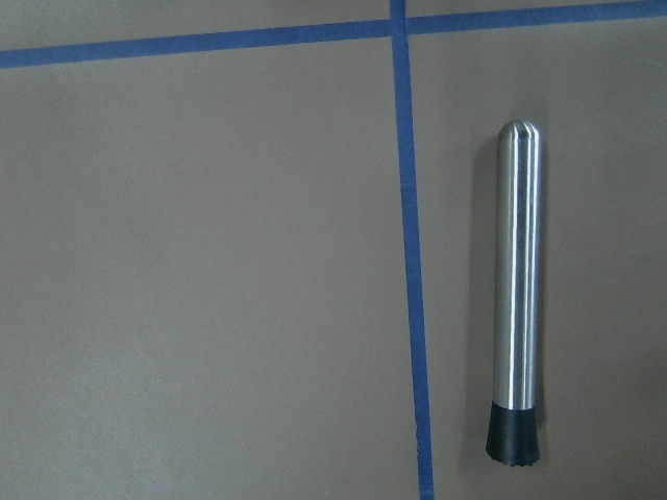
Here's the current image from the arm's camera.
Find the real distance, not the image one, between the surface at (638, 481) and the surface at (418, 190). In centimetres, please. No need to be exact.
~25 centimetres
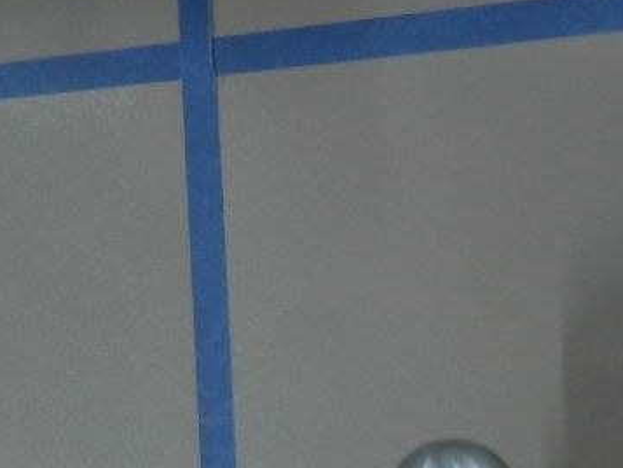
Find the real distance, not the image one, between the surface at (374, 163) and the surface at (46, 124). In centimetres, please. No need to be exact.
~9 centimetres
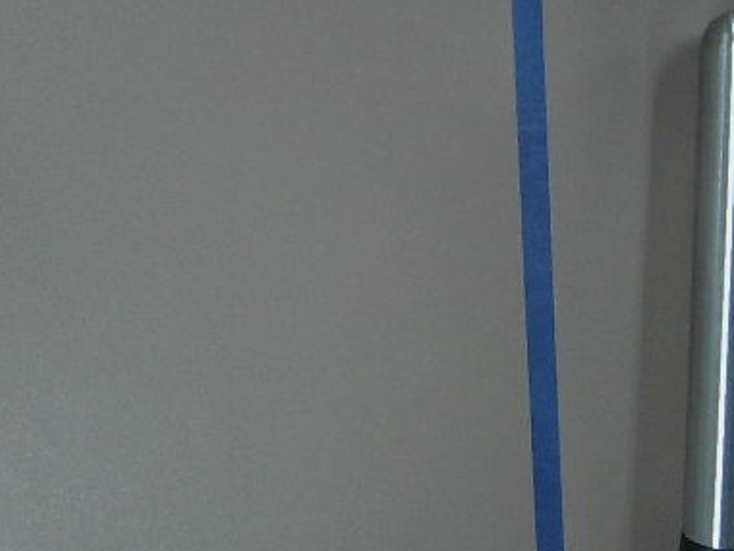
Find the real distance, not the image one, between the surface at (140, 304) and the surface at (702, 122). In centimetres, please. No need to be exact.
~19 centimetres
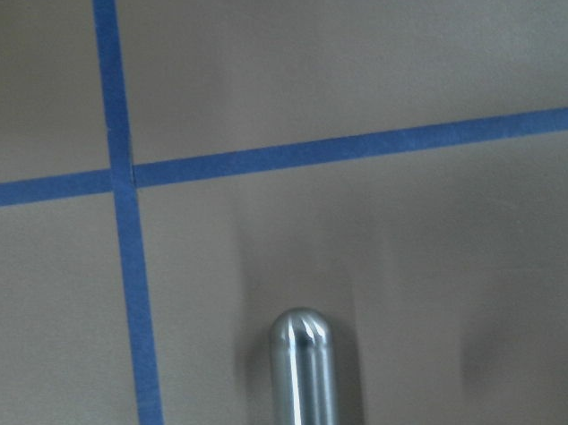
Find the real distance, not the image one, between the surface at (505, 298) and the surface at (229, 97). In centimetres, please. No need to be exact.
~14 centimetres
